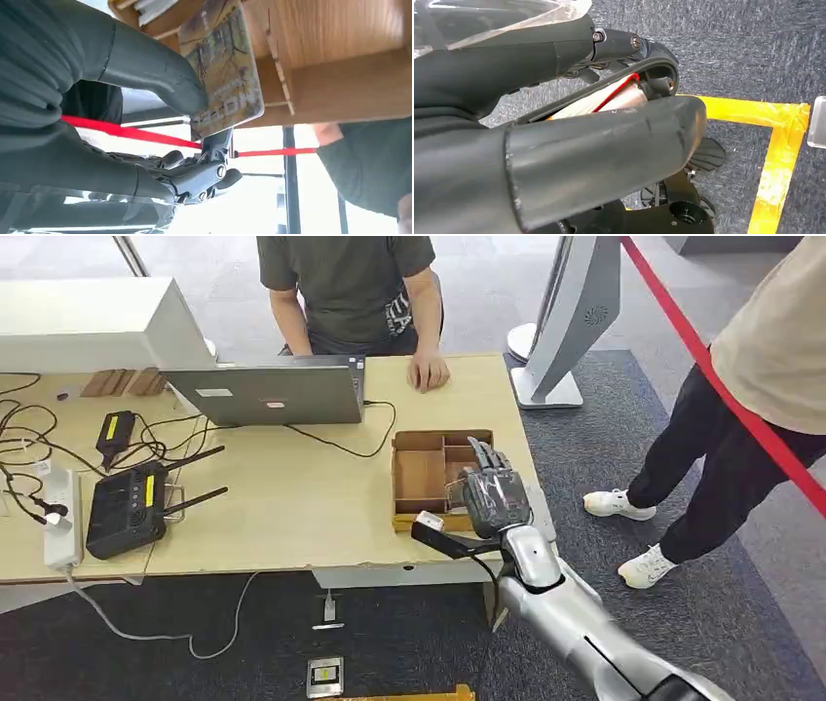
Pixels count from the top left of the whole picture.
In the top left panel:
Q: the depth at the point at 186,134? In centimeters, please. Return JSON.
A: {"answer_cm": 339.0}
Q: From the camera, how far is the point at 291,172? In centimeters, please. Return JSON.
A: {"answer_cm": 323.5}
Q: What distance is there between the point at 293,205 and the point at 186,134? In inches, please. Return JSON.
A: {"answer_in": 76.9}
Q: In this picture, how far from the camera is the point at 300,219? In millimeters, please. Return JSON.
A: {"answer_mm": 3083}
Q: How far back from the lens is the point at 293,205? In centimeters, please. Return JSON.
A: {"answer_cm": 311.9}
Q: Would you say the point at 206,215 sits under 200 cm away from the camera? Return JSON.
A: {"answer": false}
